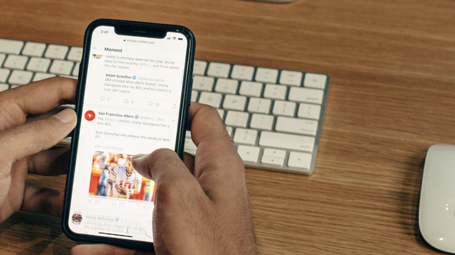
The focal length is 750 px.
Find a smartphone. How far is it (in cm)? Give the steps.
Position in the image: (126, 126)
Endpoints: (99, 240), (147, 23)
Size in the image = √((147 − 99)² + (240 − 23)²) = 222 px
True size ≈ 14.8 cm
Distance = focal length × true size / size in the image = 750 × 14.8 / 222 = 50.0 cm
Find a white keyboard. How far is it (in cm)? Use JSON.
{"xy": [226, 87], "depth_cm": 56.6}
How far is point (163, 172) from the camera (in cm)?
45.6
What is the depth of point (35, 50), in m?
0.60
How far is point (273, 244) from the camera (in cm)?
48.5
